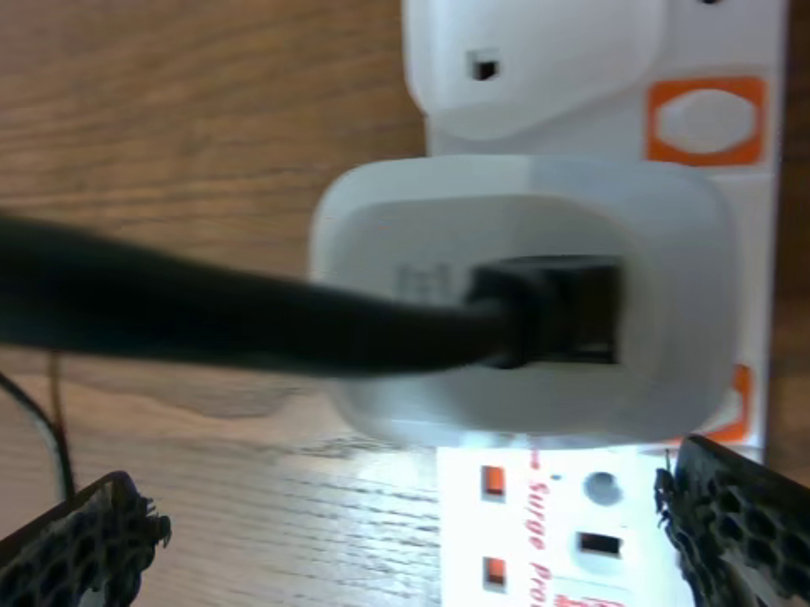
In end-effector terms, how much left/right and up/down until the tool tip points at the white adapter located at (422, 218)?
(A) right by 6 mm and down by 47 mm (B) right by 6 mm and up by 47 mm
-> (B) right by 6 mm and up by 47 mm
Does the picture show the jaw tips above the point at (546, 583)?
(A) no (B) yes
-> (B) yes
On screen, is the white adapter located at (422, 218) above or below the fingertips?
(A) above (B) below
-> (A) above
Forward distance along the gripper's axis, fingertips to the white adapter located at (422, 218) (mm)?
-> 12 mm
